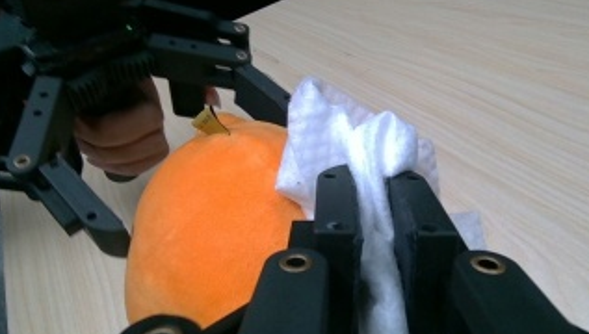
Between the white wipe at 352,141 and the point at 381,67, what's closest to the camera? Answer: The white wipe at 352,141.
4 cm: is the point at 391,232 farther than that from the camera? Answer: Yes.
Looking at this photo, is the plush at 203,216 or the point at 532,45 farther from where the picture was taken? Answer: The point at 532,45.
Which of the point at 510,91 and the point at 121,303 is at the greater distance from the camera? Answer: The point at 510,91.
